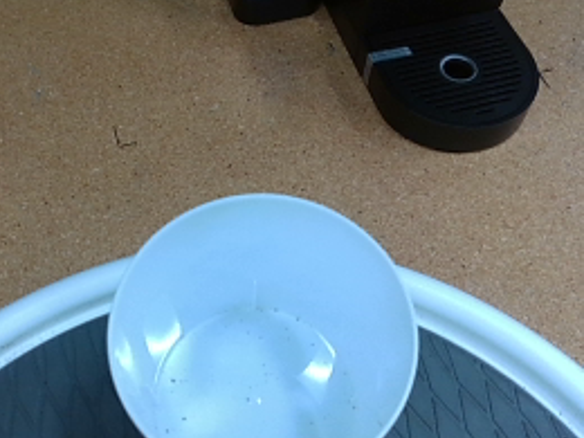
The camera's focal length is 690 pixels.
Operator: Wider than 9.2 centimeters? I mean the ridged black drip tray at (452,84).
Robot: yes
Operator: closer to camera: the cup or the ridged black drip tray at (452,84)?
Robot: The nearer one is the cup.
